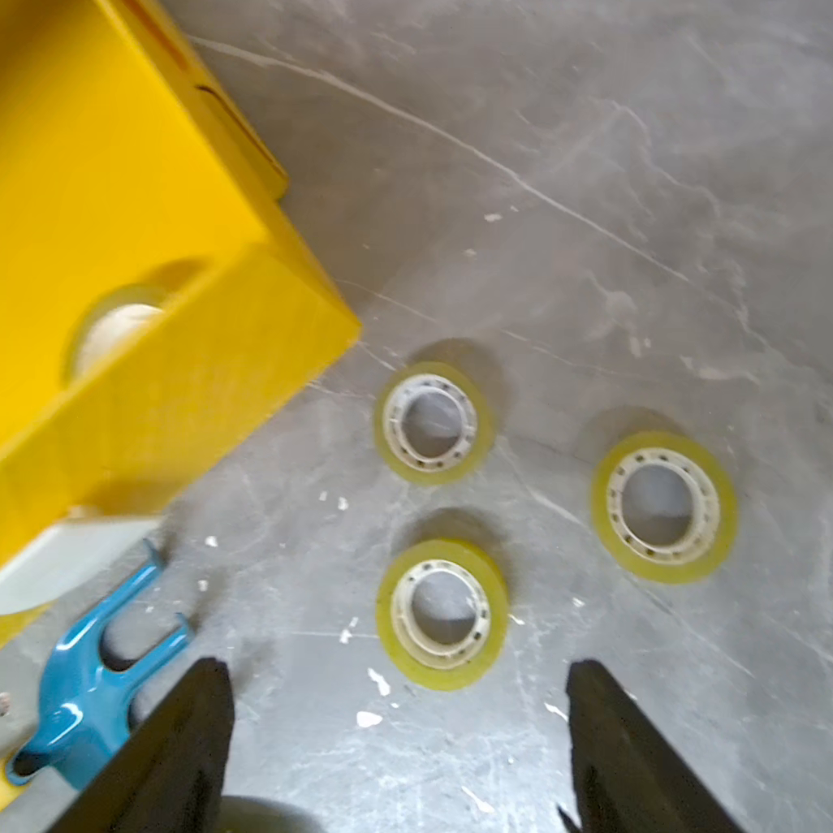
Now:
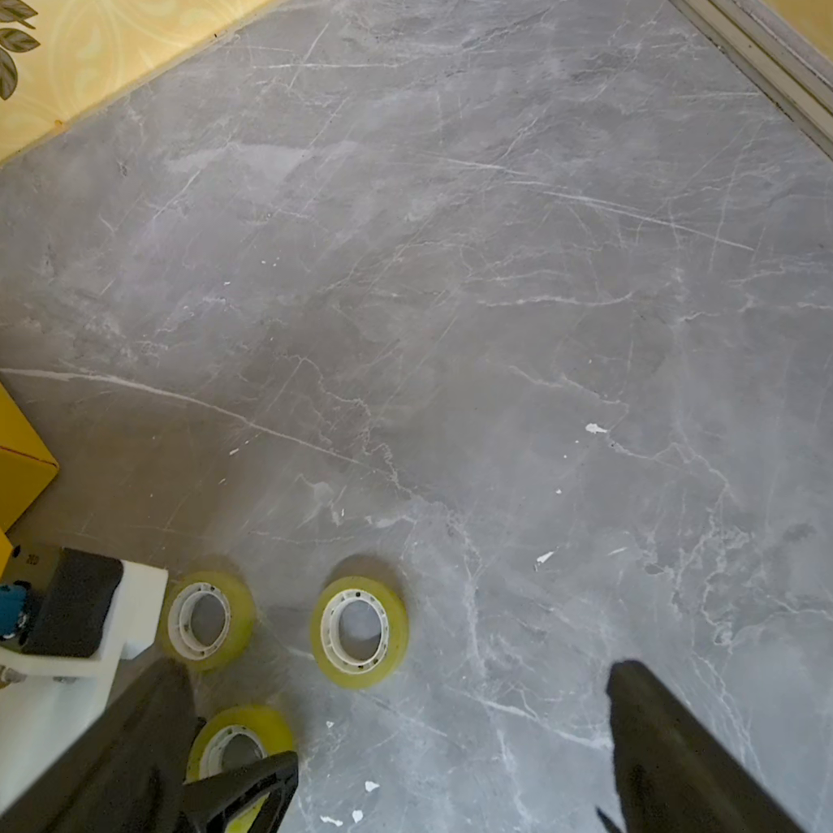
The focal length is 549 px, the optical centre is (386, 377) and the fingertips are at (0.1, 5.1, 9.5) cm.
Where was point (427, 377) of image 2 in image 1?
[832, 179]
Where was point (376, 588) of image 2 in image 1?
[706, 461]
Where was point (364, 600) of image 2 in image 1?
[672, 469]
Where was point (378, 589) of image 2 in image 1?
[709, 464]
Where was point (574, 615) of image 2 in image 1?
out of view
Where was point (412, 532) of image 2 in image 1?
[755, 398]
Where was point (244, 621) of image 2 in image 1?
[482, 442]
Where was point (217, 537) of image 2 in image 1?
[451, 324]
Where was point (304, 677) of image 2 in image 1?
[549, 535]
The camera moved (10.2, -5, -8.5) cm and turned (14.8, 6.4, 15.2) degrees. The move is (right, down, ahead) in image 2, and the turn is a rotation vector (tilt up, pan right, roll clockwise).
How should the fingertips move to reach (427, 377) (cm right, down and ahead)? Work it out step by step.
In image 1: (832, 179)
Lens distortion: small
With the camera's turn undone = (832, 179) rotated by (-14.8, -6.4, -15.2) degrees = (672, 250)
Disparity in x = 672 - 427 = 245 px
Pixels from centre = 672 - 386 = 286 px
Depth = (focal length * move right - pixels from centre * move ahead) / disparity = (549 * 10.2 - 286 * (-8.5)) / 245 = (5599.8 - (-2431)) / 245 = 8030.8 / 245 = 32.8 cm
Right of the camera = (x - centre x) * depth / focal length = (427 - 386) * 32.8 / 549 = 2.4 cm
Down from the camera = (y - centre y) * depth / focal length = (377 - 377) * 32.8 / 549 = 0.0 cm
From the fingertips = (right, down, depth) - fingertips = (2.4, 0.0, 32.8) - (0.1, 5.1, 9.5) = (2.3, -5.1, 23.3) cm
Would the fingertips close on that exact spot? no
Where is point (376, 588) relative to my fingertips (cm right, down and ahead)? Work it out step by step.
In image 1: (706, 461)
Lens distortion: small
With the camera's turn undone = (706, 461) rotated by (-14.8, -6.4, -15.2) degrees = (672, 522)
Disparity in x = 672 - 376 = 296 px
Pixels from centre = 672 - 386 = 286 px
Depth = (focal length * move right - pixels from centre * move ahead) / disparity = (549 * 10.2 - 286 * (-8.5)) / 296 = (5599.8 - (-2431)) / 296 = 8030.8 / 296 = 27.1 cm
Right of the camera: about -0.5 cm
Down from the camera: about 9.7 cm
From the fingertips = (right, down, depth) - fingertips = (-0.5, 9.7, 27.1) - (0.1, 5.1, 9.5) = (-0.6, 4.6, 17.6) cm
Would the fingertips close on that exact spot? no
